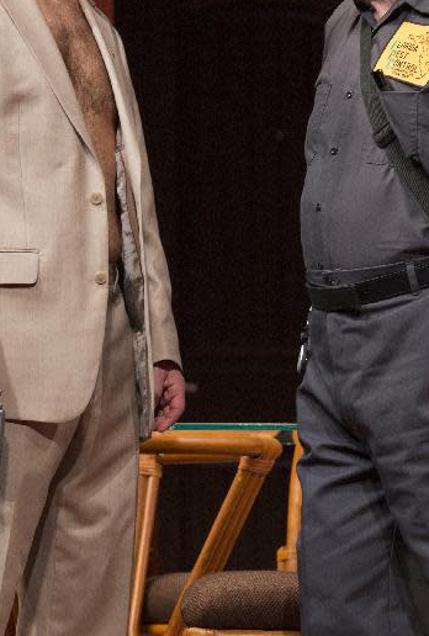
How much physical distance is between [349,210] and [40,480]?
0.66 meters

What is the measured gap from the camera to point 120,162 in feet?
19.8

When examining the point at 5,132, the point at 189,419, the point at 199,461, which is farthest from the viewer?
the point at 189,419

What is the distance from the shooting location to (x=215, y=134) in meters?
12.2

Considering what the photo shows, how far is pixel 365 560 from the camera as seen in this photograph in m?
5.90

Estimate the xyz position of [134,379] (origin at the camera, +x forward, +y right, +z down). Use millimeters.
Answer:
(5927, -116, 89)

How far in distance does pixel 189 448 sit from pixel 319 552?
1166 millimetres

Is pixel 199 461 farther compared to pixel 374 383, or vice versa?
pixel 199 461

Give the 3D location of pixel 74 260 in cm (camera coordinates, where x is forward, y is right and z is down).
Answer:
(568, -20, -8)

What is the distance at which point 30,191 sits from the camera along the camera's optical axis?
223 inches

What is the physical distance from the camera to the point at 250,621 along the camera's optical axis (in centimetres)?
657

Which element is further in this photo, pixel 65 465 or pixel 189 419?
pixel 189 419

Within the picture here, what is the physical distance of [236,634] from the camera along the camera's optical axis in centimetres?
655

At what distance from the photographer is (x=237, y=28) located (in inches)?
482

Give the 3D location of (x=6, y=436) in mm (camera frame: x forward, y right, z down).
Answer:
(5562, -285, 163)

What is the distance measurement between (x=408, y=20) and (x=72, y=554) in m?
0.96

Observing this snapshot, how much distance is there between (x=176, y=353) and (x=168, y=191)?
232 inches

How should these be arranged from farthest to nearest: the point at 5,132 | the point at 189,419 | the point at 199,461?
the point at 189,419 → the point at 199,461 → the point at 5,132

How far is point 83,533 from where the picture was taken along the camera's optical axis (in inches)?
225

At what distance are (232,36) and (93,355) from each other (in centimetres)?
666

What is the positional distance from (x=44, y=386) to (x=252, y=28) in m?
6.74

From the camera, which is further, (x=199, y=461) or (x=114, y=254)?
(x=199, y=461)

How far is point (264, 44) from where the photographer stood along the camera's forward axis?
12.3 meters
